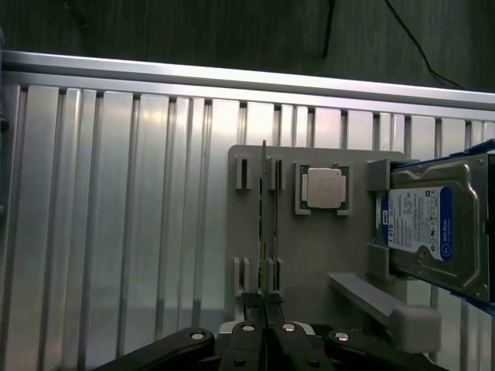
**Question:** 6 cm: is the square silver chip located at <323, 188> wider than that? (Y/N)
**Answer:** N

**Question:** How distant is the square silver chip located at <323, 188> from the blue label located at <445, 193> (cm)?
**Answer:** 11.8 cm

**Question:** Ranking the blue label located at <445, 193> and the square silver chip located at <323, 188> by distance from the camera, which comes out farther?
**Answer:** the square silver chip

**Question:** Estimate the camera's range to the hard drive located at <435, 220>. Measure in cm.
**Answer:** 24.6 cm

